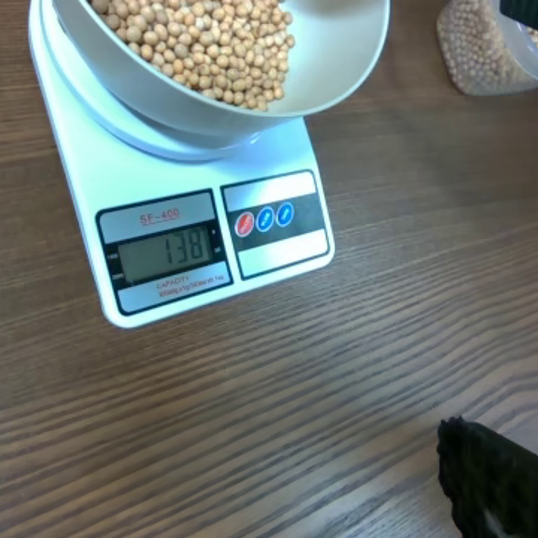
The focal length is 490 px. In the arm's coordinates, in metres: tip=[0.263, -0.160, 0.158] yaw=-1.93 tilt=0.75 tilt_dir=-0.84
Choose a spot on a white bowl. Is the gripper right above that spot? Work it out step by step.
White bowl: at (339, 27)
Going straight down, the gripper lands at: (91, 391)
Error right in the image ≈ 0.105 m
Error up in the image ≈ 0.191 m
Image right, in the arm's axes = (cos(yaw), sin(yaw)) = (cos(-1.93), sin(-1.93)) = (-0.352, -0.936)
Image up, in the arm's axes = (-sin(yaw), cos(yaw)) = (0.936, -0.352)
Move = error right × image right + error up × image up = 0.105 × (-0.352, -0.936) + 0.191 × (0.936, -0.352) = (0.142, -0.166) m
New position = tip + move = (0.263, -0.160) + (0.142, -0.166) = (0.405, -0.326) m
Length of the move = √(0.142² + (-0.166)²) = 0.218 m
Lined up (within 0.02 m)? 0.218 ≥ 0.02, so no
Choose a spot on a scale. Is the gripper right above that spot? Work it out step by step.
Scale: at (203, 211)
Going straight down, the gripper lands at: (91, 391)
Error right in the image ≈ 0.052 m
Error up in the image ≈ 0.098 m
Image right, in the arm's axes = (cos(yaw), sin(yaw)) = (cos(-1.93), sin(-1.93)) = (-0.352, -0.936)
Image up, in the arm's axes = (-sin(yaw), cos(yaw)) = (0.936, -0.352)
Move = error right × image right + error up × image up = 0.052 × (-0.352, -0.936) + 0.098 × (0.936, -0.352) = (0.073, -0.083) m
New position = tip + move = (0.263, -0.160) + (0.073, -0.083) = (0.336, -0.243) m
Length of the move = √(0.073² + (-0.083)²) = 0.111 m
Lined up (within 0.02 m)? 0.111 ≥ 0.02, so no
